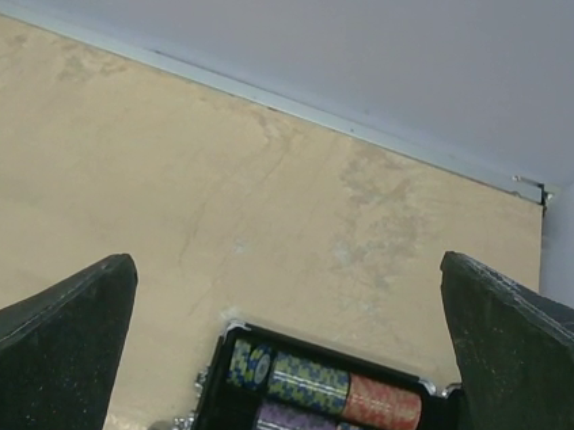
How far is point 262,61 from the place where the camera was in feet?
2.056

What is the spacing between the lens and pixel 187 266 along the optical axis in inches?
21.19

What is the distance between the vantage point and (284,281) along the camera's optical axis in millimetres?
551

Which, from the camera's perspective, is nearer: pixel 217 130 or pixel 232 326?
pixel 232 326

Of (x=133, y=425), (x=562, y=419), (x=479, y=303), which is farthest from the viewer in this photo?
(x=133, y=425)

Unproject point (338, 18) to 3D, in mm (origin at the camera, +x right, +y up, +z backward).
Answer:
(53, 202, -543)

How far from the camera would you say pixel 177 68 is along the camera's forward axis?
63.7cm

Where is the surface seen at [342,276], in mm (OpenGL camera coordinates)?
(59, -64, -565)

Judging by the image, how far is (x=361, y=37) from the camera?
21.92 inches

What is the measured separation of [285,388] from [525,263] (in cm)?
32.8

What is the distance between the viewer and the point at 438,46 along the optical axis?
53.9 cm

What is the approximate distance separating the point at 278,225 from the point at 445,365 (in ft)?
0.735

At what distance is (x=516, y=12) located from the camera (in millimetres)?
482

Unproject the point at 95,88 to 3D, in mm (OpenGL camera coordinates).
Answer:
(-217, 143, -603)

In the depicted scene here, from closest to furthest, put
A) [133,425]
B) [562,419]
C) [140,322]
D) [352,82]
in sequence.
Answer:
[562,419] < [133,425] < [140,322] < [352,82]

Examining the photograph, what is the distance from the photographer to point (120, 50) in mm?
631

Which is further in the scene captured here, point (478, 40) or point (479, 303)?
point (478, 40)

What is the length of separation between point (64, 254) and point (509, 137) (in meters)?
0.508

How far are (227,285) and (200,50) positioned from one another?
0.289 m

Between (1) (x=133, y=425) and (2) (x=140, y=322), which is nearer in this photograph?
(1) (x=133, y=425)

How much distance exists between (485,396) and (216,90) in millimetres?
566

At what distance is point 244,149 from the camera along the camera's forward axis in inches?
23.86
